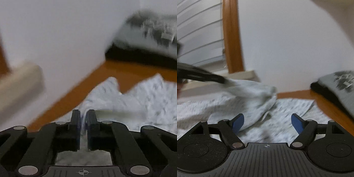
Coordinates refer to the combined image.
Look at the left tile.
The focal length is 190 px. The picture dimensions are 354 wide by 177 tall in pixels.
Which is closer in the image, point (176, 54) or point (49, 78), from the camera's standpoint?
point (49, 78)

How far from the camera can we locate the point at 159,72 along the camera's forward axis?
1.435 ft

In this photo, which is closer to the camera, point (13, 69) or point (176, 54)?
point (13, 69)

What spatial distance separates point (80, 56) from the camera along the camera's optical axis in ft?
1.385

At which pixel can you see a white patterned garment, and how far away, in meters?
(169,105), 0.322 meters

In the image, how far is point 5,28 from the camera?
25.0cm

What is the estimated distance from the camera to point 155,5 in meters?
0.651

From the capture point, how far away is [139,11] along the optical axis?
66.7 centimetres

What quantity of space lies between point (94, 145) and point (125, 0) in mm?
565

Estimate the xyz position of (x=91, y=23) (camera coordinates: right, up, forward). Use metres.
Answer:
(0.006, 0.153, 0.430)

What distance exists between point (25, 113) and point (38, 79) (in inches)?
3.16

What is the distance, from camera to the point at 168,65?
440 mm

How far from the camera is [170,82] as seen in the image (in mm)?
400

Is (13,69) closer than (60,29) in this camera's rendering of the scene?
Yes

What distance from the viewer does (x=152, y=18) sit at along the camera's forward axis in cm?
58.3

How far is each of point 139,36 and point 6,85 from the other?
1.273ft

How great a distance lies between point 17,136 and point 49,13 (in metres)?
0.283

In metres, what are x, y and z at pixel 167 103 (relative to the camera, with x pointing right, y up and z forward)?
(0.145, -0.030, 0.326)
